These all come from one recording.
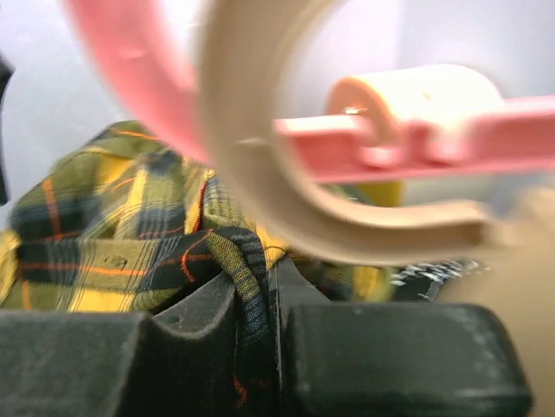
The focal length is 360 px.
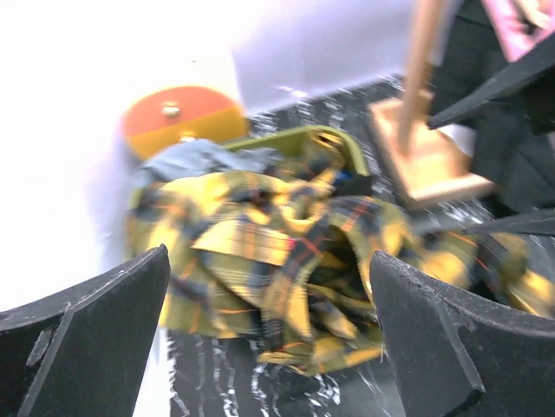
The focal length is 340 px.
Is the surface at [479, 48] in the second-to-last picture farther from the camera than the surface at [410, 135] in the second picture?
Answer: No
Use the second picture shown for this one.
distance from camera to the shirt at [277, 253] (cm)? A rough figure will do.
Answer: Around 34 centimetres
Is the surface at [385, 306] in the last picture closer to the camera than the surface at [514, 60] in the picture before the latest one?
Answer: Yes
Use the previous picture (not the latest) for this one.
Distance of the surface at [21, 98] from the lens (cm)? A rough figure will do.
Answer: Around 51 centimetres
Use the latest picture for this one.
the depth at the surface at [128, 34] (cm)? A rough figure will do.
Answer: Around 64 centimetres
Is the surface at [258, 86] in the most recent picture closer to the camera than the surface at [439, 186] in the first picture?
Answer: No
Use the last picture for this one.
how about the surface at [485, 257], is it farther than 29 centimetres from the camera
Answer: Yes
